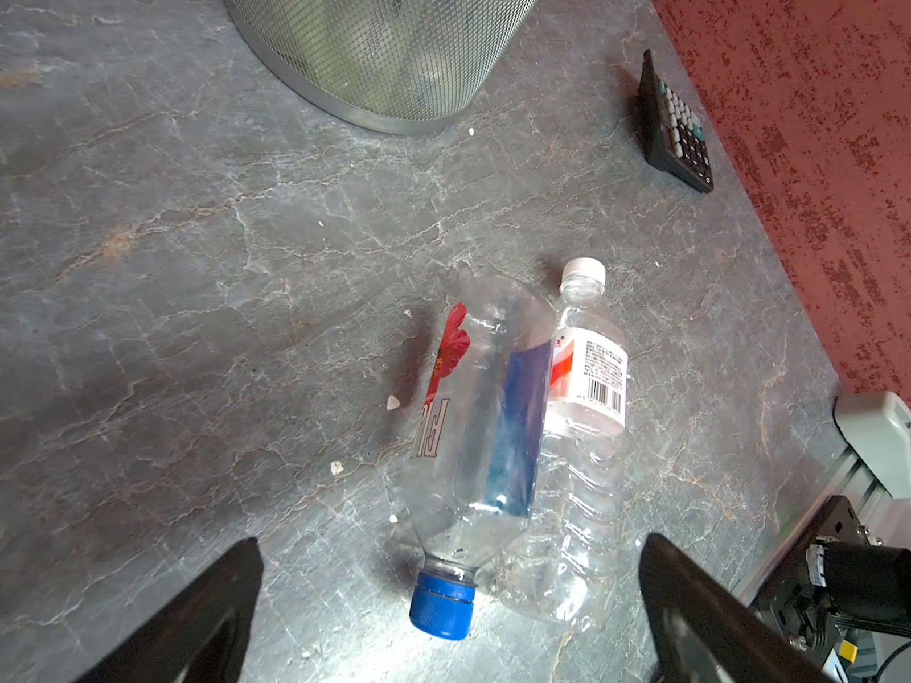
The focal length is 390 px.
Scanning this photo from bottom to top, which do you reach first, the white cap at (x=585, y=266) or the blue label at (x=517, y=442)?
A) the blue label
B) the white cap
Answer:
A
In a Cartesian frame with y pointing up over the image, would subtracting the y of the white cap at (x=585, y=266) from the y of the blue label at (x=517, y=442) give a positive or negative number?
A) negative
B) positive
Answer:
A
